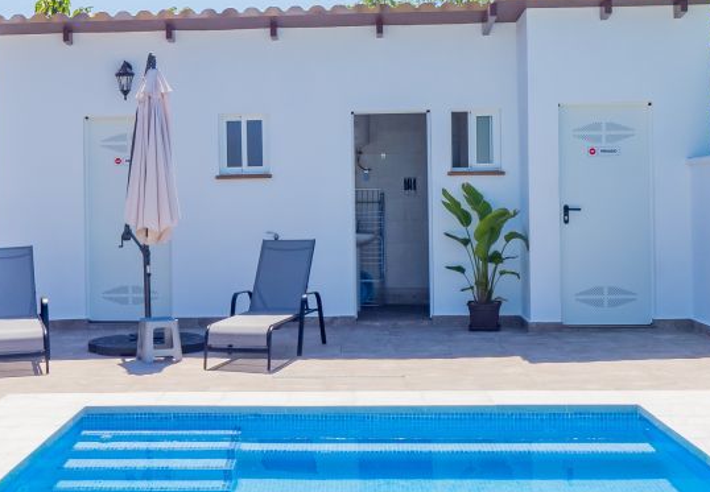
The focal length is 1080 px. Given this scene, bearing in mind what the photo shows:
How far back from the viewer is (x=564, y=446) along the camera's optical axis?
720 cm

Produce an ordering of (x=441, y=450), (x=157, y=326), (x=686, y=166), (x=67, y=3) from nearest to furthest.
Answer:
(x=441, y=450) < (x=157, y=326) < (x=686, y=166) < (x=67, y=3)

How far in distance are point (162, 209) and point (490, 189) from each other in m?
4.07

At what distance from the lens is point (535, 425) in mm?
7579

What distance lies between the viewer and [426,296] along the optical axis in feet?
48.9

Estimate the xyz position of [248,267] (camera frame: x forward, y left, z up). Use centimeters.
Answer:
(1243, 124, -24)

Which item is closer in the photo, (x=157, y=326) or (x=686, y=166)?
(x=157, y=326)

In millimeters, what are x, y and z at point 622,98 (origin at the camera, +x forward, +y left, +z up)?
(11843, -2847, 1599)

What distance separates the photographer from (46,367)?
30.4ft

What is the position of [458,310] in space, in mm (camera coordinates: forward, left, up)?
(12696, -1172, -733)

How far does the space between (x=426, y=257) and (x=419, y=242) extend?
0.39 m

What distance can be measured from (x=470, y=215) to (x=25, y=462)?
673cm

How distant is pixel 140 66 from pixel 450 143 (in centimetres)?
368

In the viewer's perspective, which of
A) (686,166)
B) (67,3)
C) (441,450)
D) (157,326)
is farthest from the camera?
(67,3)

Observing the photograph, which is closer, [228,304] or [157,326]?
[157,326]

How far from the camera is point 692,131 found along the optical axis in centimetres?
1198

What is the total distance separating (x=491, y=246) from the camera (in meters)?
12.1

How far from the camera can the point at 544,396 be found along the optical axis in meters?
7.96

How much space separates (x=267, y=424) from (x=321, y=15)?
18.5 feet

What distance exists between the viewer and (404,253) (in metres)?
15.0

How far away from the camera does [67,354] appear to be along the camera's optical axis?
10393 millimetres

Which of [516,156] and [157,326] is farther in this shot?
[516,156]

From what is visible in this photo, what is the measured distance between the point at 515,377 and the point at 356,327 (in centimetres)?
341
